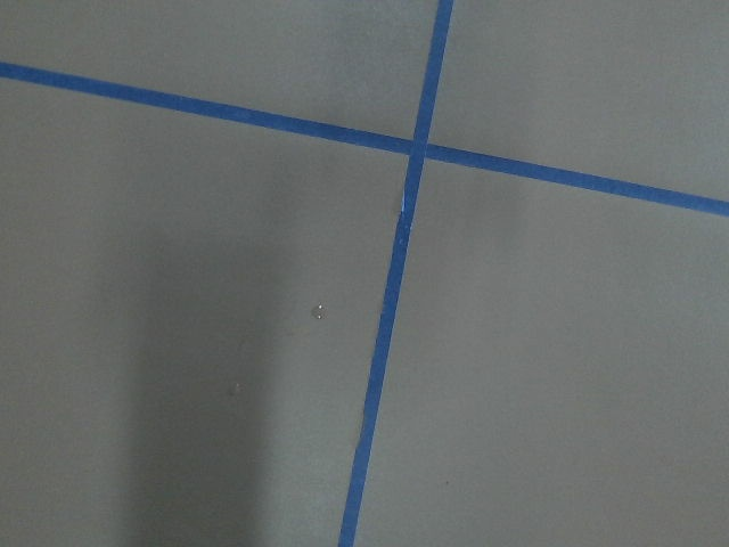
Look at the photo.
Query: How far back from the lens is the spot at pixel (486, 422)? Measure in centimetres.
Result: 35.9 centimetres
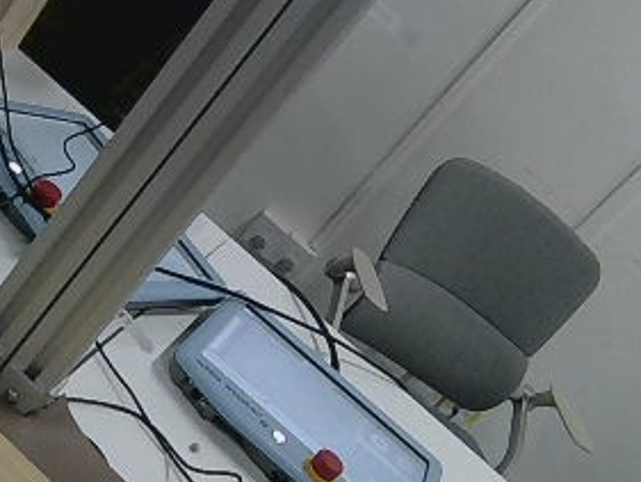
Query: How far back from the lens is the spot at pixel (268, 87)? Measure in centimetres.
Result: 53.4 centimetres
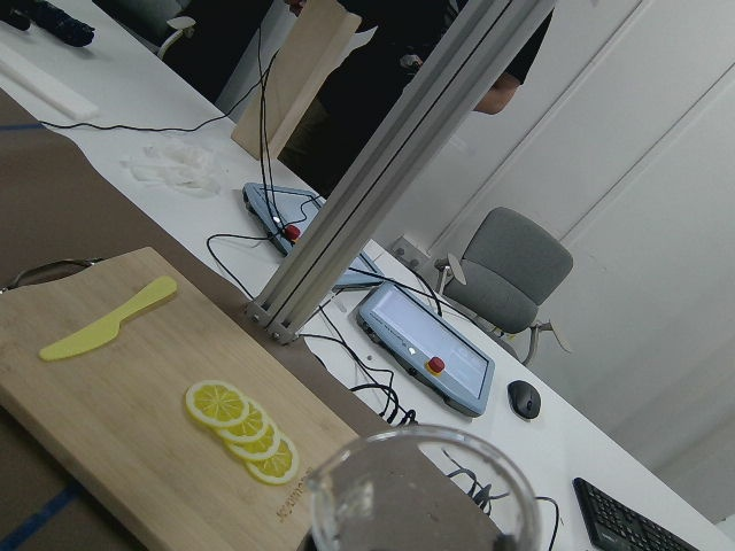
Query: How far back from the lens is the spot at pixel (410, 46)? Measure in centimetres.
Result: 132.4 centimetres
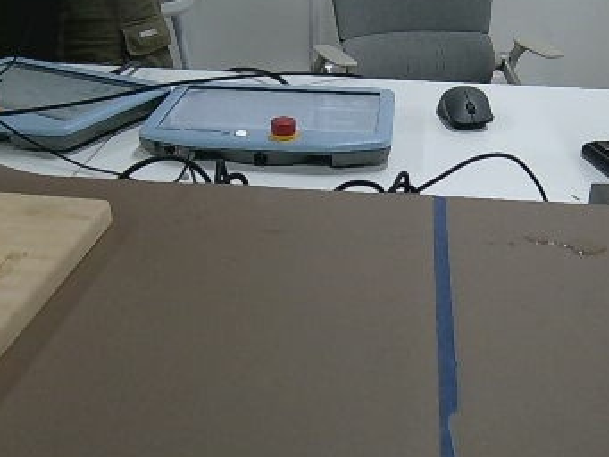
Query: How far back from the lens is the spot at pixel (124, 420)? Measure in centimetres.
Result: 39.8 centimetres
